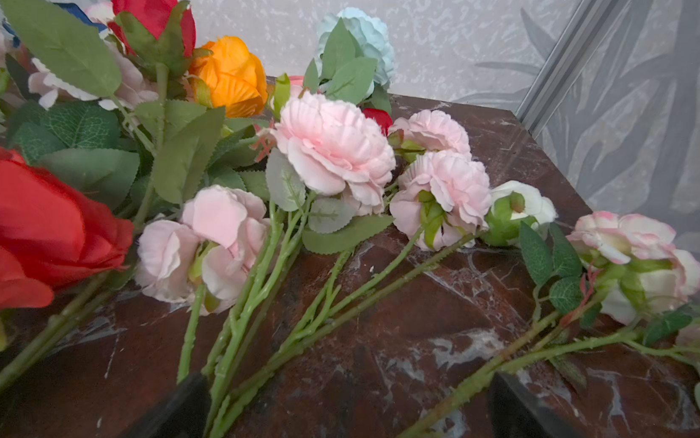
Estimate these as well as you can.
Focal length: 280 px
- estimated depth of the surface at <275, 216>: 6.1 inches
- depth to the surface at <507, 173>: 12.8 inches
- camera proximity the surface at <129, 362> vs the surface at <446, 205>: The surface at <129, 362>
